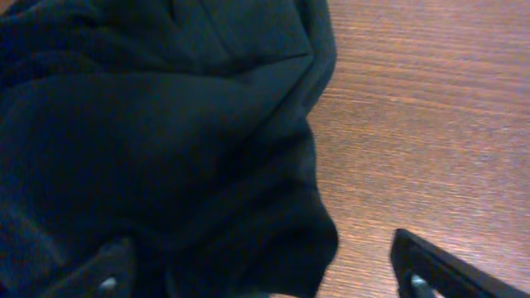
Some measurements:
Which vertical adjustment, up or down in the camera picture, aims the jaws straight at the dark fabric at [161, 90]?
1. down
2. up
Answer:
2
So how far away from us is the dark fabric in this picture?
1. 27.8 cm
2. 17.0 cm
3. 10.4 cm
4. 6.4 cm
Answer:
2
Tell me which way, left or right, the TCP should go for the dark fabric.
1. left
2. right
Answer:
1
